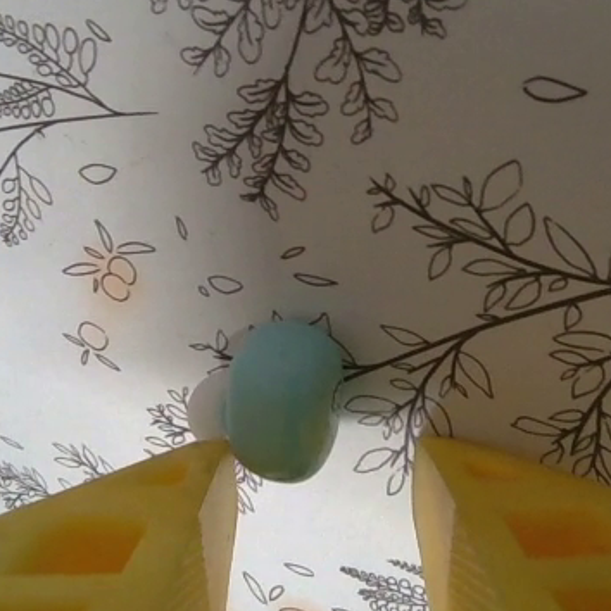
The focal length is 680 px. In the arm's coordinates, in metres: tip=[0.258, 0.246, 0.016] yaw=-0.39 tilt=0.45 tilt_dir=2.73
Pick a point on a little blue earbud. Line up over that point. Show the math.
Little blue earbud: at (282, 403)
Going straight down, the gripper lands at: (325, 468)
Gap right in the picture ≈ -0.004 m
Gap up in the picture ≈ 0.015 m
Picture right, in the arm's axes = (cos(yaw), sin(yaw)) = (cos(-0.39), sin(-0.39)) = (0.925, -0.380)
Picture up, in the arm's axes = (-sin(yaw), cos(yaw)) = (0.380, 0.925)
Move = gap right · picture right + gap up · picture up = -0.004 · (0.925, -0.380) + 0.015 · (0.380, 0.925) = (0.002, 0.015) m
Target = tip + move = (0.258, 0.246) + (0.002, 0.015) = (0.260, 0.261) m
Length of the move = √(0.002² + 0.015²) = 0.015 m
Lined up to begin with (within 0.02 m)? 0.015 < 0.02, so yes
